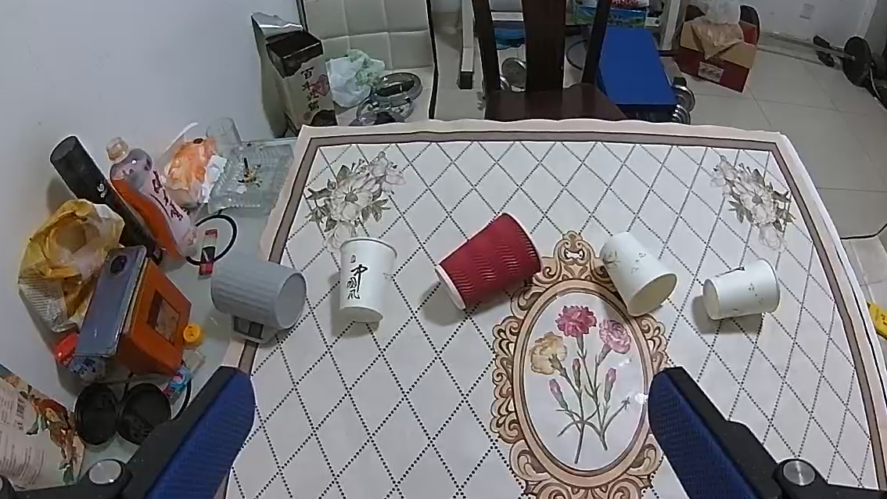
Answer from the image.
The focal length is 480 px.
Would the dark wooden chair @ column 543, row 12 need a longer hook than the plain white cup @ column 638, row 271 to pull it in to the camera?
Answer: Yes.
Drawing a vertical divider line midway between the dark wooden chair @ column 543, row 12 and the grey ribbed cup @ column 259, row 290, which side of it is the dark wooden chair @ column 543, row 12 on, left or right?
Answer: Right.
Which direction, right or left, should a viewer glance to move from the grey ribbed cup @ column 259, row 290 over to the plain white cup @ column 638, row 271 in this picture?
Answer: Right.
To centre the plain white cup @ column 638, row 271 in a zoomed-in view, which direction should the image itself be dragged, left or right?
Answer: Left.
